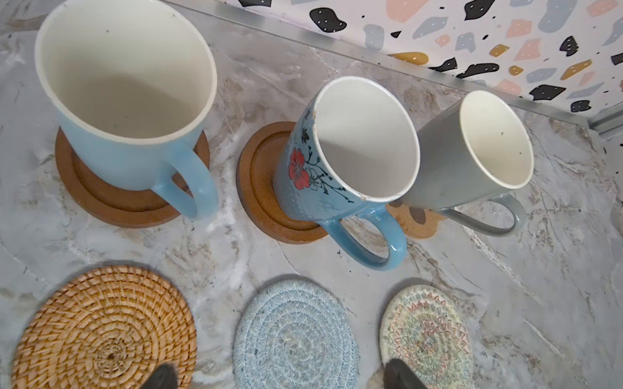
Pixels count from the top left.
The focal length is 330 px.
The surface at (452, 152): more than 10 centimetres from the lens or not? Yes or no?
Yes
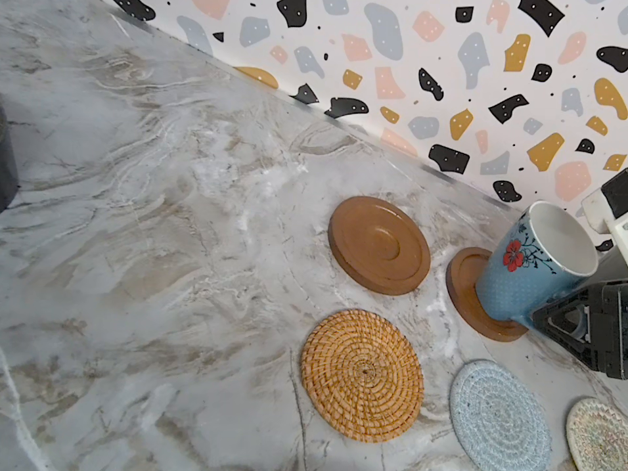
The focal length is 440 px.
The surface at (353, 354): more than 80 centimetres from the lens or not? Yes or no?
No
